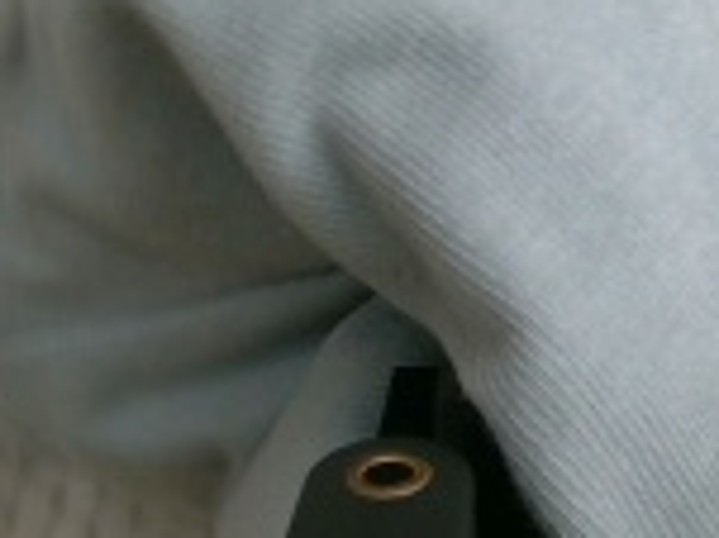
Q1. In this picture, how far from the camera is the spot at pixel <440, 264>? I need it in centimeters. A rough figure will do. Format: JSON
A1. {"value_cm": 8}

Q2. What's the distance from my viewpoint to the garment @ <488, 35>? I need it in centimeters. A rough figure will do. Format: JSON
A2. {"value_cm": 8}

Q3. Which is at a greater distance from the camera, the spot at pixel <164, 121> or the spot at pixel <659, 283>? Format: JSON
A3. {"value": "spot at pixel <164, 121>"}

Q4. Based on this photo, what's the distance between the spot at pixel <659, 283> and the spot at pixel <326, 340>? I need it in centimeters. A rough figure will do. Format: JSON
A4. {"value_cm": 4}

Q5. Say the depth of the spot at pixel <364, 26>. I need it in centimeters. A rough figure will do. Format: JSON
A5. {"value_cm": 9}

